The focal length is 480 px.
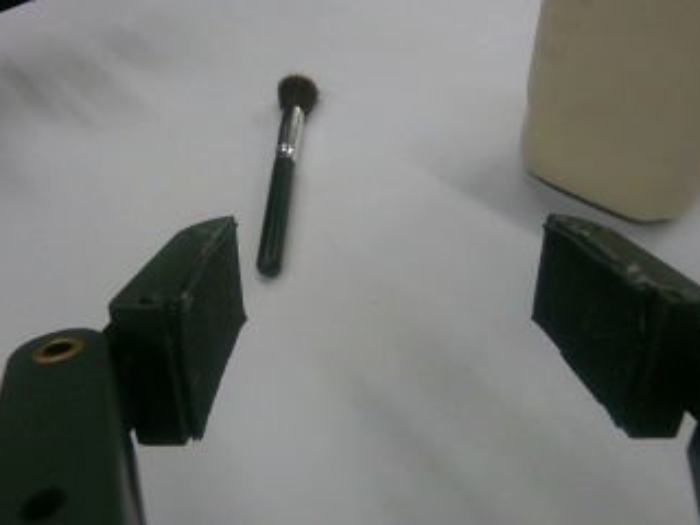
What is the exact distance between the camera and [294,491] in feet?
0.520

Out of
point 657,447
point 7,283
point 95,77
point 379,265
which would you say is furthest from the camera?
point 95,77

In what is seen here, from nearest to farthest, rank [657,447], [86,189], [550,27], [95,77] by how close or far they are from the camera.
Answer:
[657,447] → [550,27] → [86,189] → [95,77]

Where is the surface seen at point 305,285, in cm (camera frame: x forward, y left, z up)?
(21.4, 2.0, -1.0)

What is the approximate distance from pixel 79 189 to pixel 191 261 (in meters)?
0.247

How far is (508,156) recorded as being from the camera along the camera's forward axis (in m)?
0.248

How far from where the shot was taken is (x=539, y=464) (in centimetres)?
15.2

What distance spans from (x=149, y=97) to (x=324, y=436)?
0.936 feet

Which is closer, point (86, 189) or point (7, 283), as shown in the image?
point (7, 283)

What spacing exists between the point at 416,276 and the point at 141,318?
0.492 feet

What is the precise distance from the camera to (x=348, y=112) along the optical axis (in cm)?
29.4

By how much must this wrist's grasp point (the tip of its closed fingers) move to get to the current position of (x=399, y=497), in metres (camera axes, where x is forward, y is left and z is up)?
(0.040, -0.006, -0.069)

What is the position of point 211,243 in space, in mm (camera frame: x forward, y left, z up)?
(89, 26, 3)

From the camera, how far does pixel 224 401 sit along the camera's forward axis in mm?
184

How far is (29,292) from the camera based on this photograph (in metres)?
0.237

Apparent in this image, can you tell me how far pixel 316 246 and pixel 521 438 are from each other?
0.399 ft

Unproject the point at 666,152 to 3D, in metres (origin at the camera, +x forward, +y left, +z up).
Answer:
(0.177, -0.120, 0.042)

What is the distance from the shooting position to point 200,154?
0.289 meters

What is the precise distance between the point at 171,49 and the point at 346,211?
254 mm

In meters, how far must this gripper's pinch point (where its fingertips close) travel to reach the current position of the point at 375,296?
0.092

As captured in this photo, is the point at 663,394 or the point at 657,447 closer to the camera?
the point at 663,394

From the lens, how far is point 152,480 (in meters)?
0.169

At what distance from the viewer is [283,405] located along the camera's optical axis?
179mm

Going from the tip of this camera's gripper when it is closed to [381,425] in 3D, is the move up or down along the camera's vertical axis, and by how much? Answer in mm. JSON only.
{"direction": "down", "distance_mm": 51}

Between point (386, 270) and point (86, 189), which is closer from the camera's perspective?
point (386, 270)

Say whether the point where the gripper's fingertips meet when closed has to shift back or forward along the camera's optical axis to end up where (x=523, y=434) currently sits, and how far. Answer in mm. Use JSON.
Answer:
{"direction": "forward", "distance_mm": 47}

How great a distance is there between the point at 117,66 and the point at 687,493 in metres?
0.441
